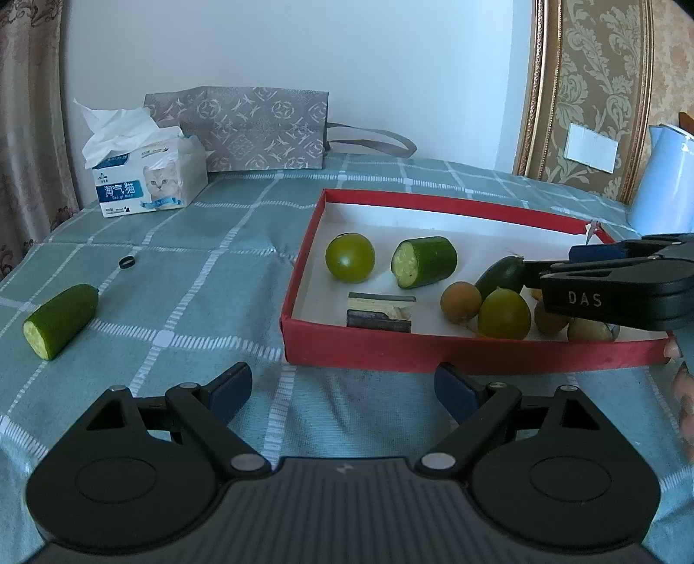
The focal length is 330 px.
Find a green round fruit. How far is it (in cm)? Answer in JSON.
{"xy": [349, 257], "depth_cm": 22.1}
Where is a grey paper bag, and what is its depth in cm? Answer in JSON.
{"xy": [256, 129], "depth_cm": 41.6}
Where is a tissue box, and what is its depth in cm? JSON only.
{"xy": [147, 173], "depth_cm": 30.7}
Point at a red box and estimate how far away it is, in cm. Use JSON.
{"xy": [433, 350], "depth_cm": 15.8}
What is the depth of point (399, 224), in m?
0.314
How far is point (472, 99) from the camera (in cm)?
62.6
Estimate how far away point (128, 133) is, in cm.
29.2
